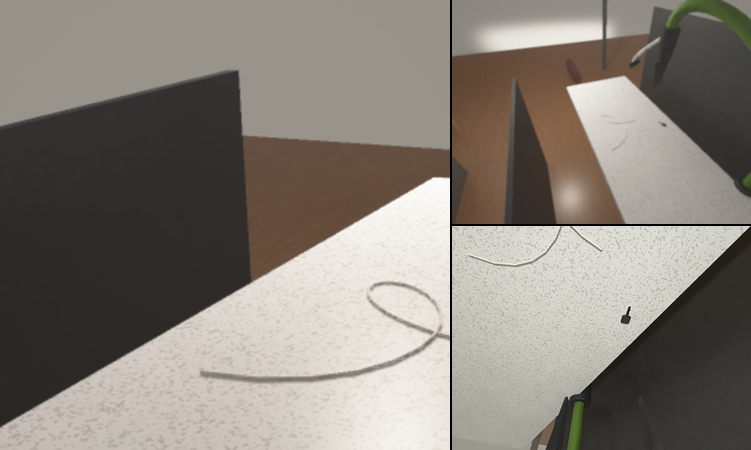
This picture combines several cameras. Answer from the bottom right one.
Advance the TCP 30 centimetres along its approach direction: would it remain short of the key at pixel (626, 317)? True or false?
False.

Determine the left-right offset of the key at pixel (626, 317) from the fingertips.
From here, 6.3 centimetres right.

